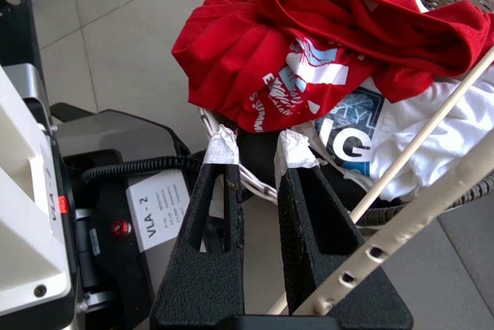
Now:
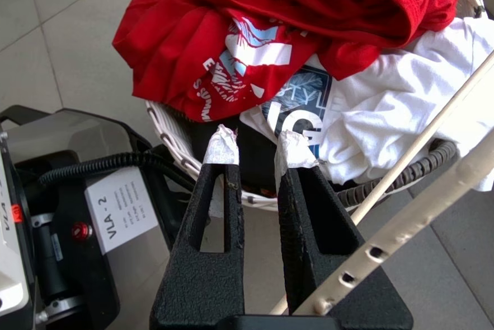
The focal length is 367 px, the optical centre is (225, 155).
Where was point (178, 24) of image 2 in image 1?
[241, 39]
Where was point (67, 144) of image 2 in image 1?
[111, 144]
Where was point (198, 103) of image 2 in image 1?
[252, 114]
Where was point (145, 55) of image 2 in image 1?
[206, 65]
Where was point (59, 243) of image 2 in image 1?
[97, 238]
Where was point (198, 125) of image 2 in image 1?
[248, 135]
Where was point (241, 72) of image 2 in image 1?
[302, 88]
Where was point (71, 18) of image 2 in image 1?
[112, 24]
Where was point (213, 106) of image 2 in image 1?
[266, 118]
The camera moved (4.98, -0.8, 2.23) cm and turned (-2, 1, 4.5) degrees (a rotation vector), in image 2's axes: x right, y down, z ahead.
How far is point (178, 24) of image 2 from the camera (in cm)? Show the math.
Same point in image 1: (241, 39)
Lens distortion: small
With the camera's turn undone = (241, 39) rotated by (2, -1, -4.5) degrees = (225, 24)
Parallax in x = 225 - 178 = 47 px
Pixels from centre = 225 - 225 = 0 px
Depth = (focal length * move right - pixels from centre * move ahead) / parallax = (367 * 4.98 - 0 * 2.23) / 47 = (1827.66 - 0) / 47 = 1827.66 / 47 = 38.9 cm
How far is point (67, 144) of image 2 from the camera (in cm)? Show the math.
Same point in image 1: (111, 144)
Lens distortion: small
With the camera's turn undone = (111, 144) rotated by (2, -1, -4.5) degrees = (103, 140)
Parallax in x = 103 - 67 = 36 px
Pixels from centre = 103 - 225 = -122 px
Depth = (focal length * move right - pixels from centre * move ahead) / parallax = (367 * 4.98 - (-122) * 2.23) / 36 = (1827.66 - (-272.06)) / 36 = 2099.72 / 36 = 58.3 cm
